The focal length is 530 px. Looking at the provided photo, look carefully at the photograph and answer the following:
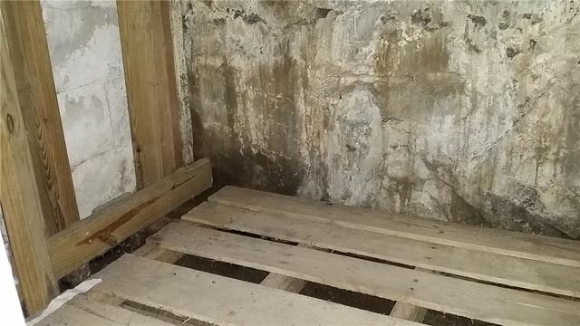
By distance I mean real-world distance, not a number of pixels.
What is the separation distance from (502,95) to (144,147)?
4.49ft

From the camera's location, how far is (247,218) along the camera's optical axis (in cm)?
208

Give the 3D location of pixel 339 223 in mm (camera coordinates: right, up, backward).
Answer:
(188, -230, -2020)

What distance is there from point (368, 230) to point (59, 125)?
1.14m

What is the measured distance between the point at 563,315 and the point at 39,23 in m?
1.74

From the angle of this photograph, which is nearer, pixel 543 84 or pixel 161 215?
pixel 543 84

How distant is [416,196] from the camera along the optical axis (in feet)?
6.75

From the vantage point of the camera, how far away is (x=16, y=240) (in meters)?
1.53

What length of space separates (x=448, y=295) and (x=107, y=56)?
1421 mm

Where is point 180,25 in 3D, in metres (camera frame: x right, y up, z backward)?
(-0.46, 0.58, -2.25)

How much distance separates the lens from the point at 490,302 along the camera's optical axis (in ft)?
5.02

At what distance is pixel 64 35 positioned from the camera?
5.68ft

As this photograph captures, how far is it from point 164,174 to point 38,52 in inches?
30.9

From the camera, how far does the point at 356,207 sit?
2162 mm

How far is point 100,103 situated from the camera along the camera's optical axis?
1923mm

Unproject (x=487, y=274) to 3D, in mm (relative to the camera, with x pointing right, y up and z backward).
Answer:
(620, -352, -1667)

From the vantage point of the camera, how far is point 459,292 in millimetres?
1586

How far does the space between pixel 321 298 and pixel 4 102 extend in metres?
1.10

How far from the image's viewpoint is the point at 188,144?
95.0 inches

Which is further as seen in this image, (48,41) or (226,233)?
(226,233)

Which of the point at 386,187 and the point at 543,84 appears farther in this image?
the point at 386,187
